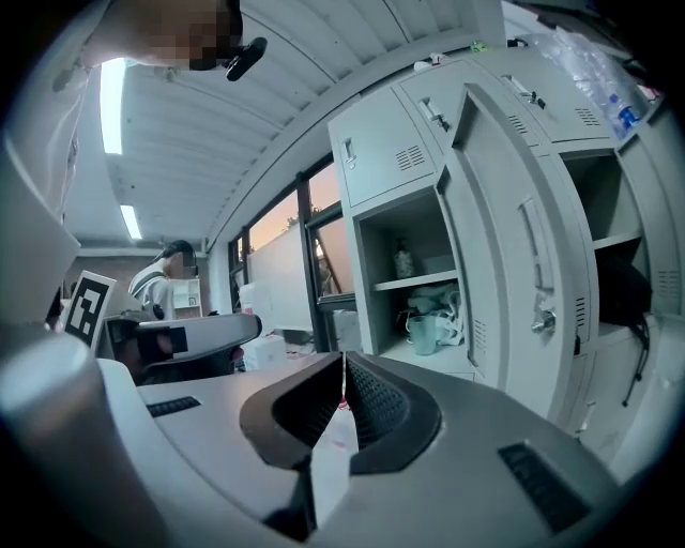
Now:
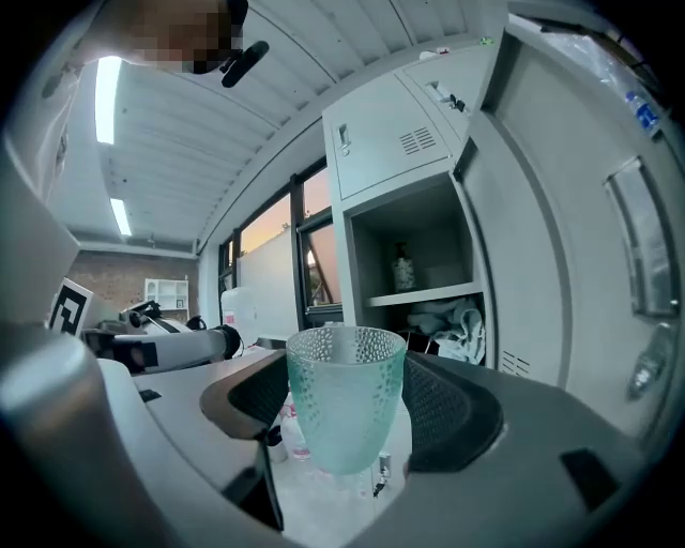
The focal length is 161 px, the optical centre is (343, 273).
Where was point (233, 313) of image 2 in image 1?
[251, 305]
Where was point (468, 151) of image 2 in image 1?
[445, 173]
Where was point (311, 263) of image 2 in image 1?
[320, 256]
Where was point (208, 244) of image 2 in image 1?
[217, 242]
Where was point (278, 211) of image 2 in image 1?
[285, 208]
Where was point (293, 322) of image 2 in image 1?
[306, 312]
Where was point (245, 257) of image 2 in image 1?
[255, 253]
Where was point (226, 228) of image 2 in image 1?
[234, 226]
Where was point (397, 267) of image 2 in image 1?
[398, 258]
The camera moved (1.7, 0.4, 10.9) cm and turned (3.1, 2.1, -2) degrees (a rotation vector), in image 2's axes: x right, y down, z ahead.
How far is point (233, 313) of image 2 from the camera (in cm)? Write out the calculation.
Same point in image 1: (251, 305)
Lens distortion: too large to triangulate
Depth ≈ 102.2 cm
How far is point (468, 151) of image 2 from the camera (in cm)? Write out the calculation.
Same point in image 1: (445, 173)
Lens distortion: too large to triangulate
Depth ≈ 17.1 cm
